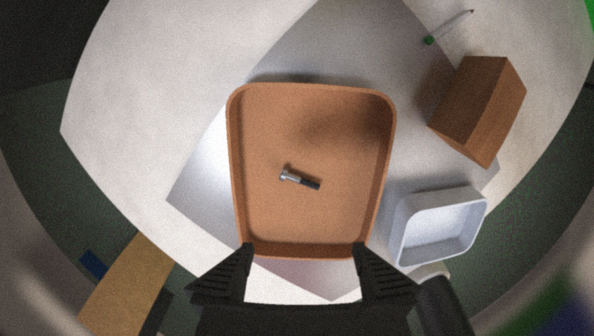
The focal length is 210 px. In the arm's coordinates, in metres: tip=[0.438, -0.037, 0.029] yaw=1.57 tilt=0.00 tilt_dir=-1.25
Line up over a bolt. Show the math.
Bolt: at (297, 179)
Where the gripper would land: (303, 171)
Gap right in the image ≈ -0.005 m
Gap up in the image ≈ -0.004 m
Image right, in the arm's axes = (cos(yaw), sin(yaw)) = (cos(1.57), sin(1.57)) = (0.001, 1.000)
Image up, in the arm's axes = (-sin(yaw), cos(yaw)) = (-1.000, 0.001)
Move = gap right × image right + gap up × image up = -0.005 × (0.001, 1.000) + (-0.004) × (-1.000, 0.001) = (0.004, -0.005) m
Target = tip + move = (0.438, -0.037) + (0.004, -0.005) = (0.442, -0.042) m
Distance to move = √(0.004² + (-0.005)²) = 0.006 m
Lined up to begin with (within 0.02 m)? 0.006 < 0.02, so yes
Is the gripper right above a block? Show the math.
Block: at (479, 107)
Where the gripper would land: (303, 171)
Gap right in the image ≈ 0.151 m
Gap up in the image ≈ 0.085 m
Image right, in the arm's axes = (cos(yaw), sin(yaw)) = (cos(1.57), sin(1.57)) = (0.001, 1.000)
Image up, in the arm's axes = (-sin(yaw), cos(yaw)) = (-1.000, 0.001)
Move = gap right × image right + gap up × image up = 0.151 × (0.001, 1.000) + 0.085 × (-1.000, 0.001) = (-0.085, 0.151) m
Target = tip + move = (0.438, -0.037) + (-0.085, 0.151) = (0.353, 0.114) m
Distance to move = √((-0.085)² + 0.151²) = 0.173 m
Lined up (within 0.02 m)? 0.173 ≥ 0.02, so no
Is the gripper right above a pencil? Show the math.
Pencil: at (448, 26)
Where the gripper would land: (303, 171)
Gap right in the image ≈ 0.150 m
Gap up in the image ≈ 0.162 m
Image right, in the arm's axes = (cos(yaw), sin(yaw)) = (cos(1.57), sin(1.57)) = (0.001, 1.000)
Image up, in the arm's axes = (-sin(yaw), cos(yaw)) = (-1.000, 0.001)
Move = gap right × image right + gap up × image up = 0.150 × (0.001, 1.000) + 0.162 × (-1.000, 0.001) = (-0.162, 0.150) m
Target = tip + move = (0.438, -0.037) + (-0.162, 0.150) = (0.276, 0.113) m
Distance to move = √((-0.162)² + 0.150²) = 0.221 m
Lined up (within 0.02 m)? 0.221 ≥ 0.02, so no
